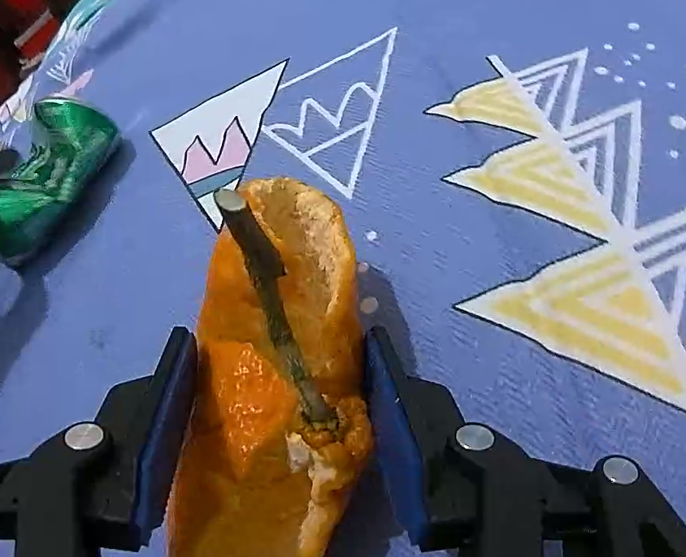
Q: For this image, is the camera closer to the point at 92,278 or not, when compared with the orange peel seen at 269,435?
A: No
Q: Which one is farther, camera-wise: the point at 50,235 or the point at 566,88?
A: The point at 50,235
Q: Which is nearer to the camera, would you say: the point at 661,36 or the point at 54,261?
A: The point at 661,36
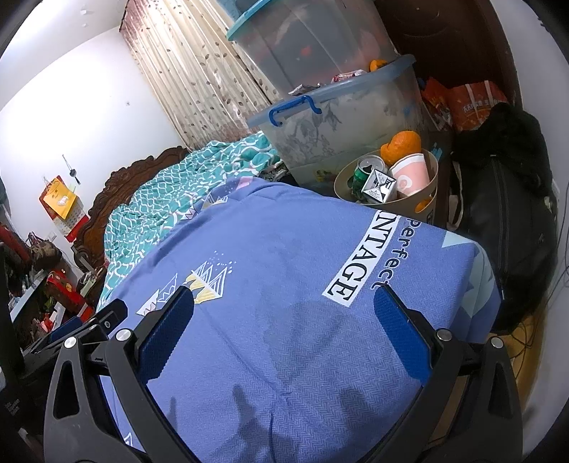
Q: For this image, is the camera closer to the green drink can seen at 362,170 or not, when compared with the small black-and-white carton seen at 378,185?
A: No
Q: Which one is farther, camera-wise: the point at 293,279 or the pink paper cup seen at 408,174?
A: The pink paper cup seen at 408,174
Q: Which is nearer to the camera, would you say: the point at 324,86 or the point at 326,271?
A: The point at 326,271
